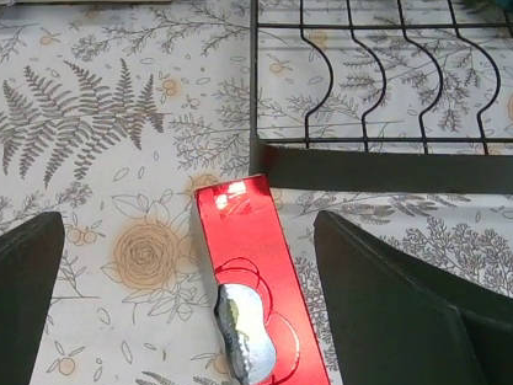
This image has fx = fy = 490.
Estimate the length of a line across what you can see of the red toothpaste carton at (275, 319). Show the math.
Real size ≈ 4.4 cm
Opposite edges: (223, 335), (306, 310)
Apparent size = √((306 − 223)² + (335 − 310)²) = 87 px
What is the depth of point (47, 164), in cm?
32.8
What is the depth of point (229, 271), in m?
0.245
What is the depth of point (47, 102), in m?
0.348
